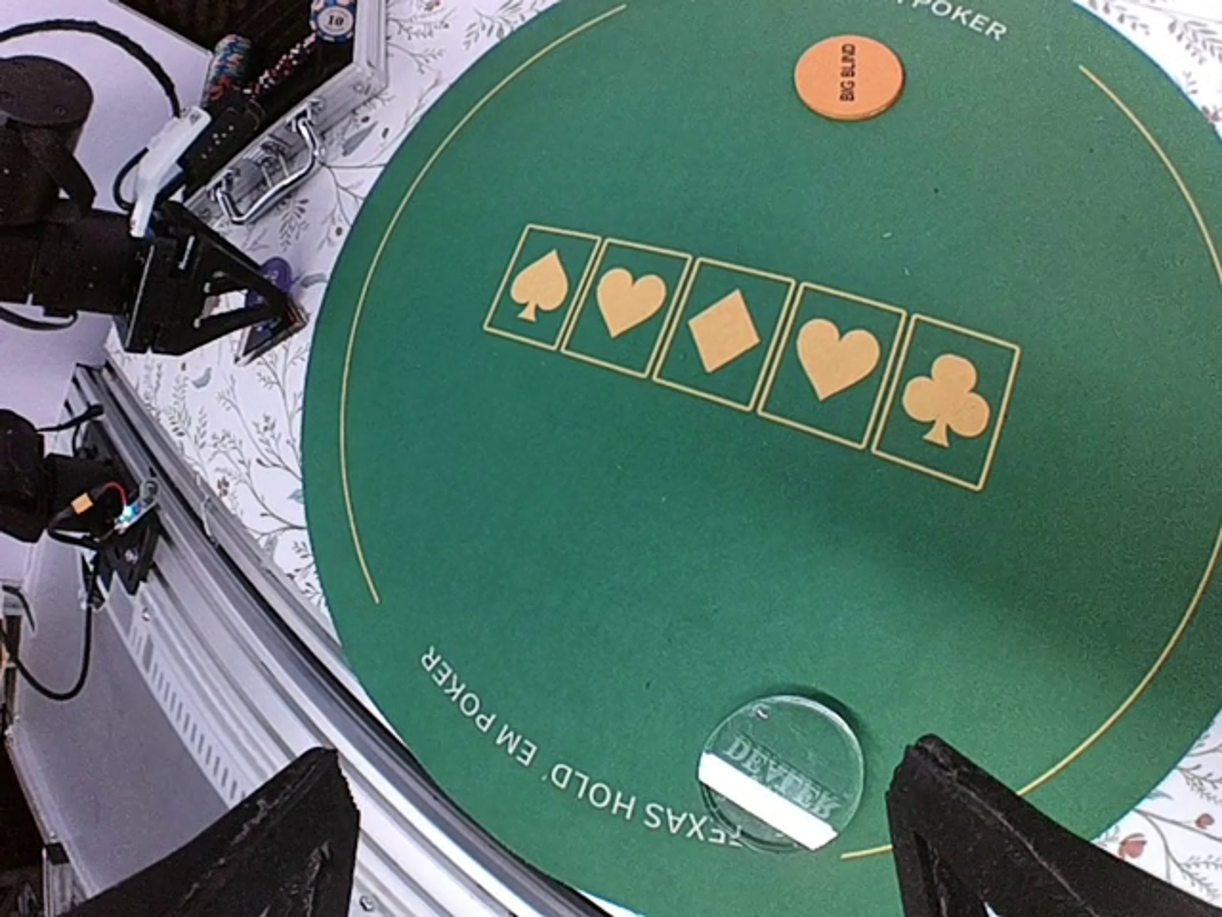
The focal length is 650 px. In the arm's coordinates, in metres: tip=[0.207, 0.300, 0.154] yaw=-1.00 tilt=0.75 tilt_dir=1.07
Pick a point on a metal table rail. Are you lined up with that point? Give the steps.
Metal table rail: pixel (247, 629)
Going straight down, the gripper lands at: (783, 667)
Offset right in the image ≈ -0.310 m
Offset up in the image ≈ 0.003 m
Image right, in the arm's axes = (cos(yaw), sin(yaw)) = (cos(-1.00), sin(-1.00)) = (0.540, -0.841)
Image up, in the arm's axes = (-sin(yaw), cos(yaw)) = (0.841, 0.540)
Move = offset right · image right + offset up · image up = -0.310 · (0.540, -0.841) + 0.003 · (0.841, 0.540) = (-0.165, 0.262) m
Goal = tip + move = (0.207, 0.300) + (-0.165, 0.262) = (0.042, 0.562) m
Length of the move = √((-0.165)² + 0.262²) = 0.310 m
Lined up (within 0.02 m)? 0.310 ≥ 0.02, so no
